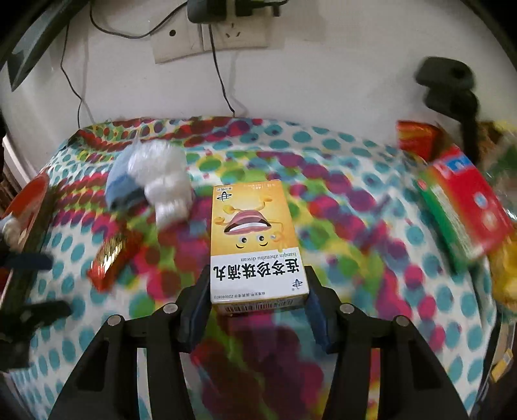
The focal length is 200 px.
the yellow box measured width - 4.8 centimetres
